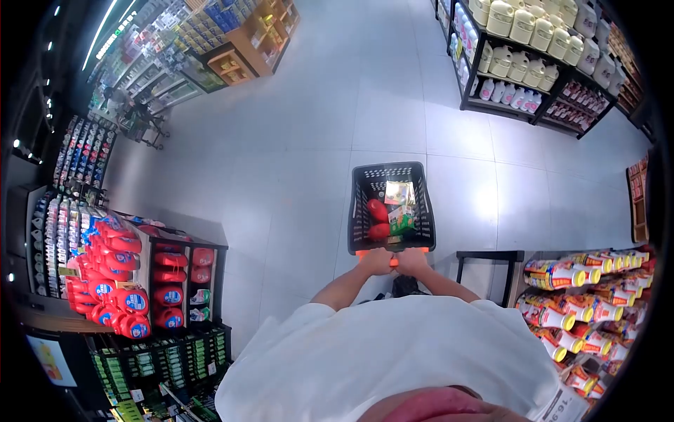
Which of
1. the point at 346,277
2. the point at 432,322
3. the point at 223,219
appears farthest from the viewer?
the point at 223,219

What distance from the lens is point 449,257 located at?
1299 millimetres

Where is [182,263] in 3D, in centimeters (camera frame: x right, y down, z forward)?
(-113.1, 49.3, 132.1)

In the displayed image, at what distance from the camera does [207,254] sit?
1623 mm

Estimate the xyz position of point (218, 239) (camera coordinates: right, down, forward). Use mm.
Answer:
(-1063, 386, 1845)

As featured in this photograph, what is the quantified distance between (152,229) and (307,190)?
5.217ft

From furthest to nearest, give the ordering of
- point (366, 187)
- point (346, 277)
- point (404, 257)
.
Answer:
1. point (366, 187)
2. point (404, 257)
3. point (346, 277)

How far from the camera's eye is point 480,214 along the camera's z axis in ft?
4.26

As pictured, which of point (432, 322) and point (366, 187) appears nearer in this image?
point (432, 322)

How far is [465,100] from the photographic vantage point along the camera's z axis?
1.35 m

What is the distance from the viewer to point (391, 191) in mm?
1183

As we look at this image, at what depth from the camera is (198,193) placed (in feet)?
6.82

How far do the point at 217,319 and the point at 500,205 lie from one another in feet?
8.58

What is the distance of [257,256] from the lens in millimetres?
1713

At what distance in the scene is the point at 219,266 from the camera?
1.72 metres

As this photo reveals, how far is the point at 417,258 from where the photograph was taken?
1.958 ft

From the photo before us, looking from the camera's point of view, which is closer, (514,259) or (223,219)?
(514,259)

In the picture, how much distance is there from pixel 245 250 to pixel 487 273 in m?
1.89

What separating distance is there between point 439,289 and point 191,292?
1.80m

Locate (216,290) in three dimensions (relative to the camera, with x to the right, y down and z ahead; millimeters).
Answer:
(-1059, 848, 1690)

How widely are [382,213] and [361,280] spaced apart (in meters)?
0.69

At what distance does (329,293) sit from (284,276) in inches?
51.38
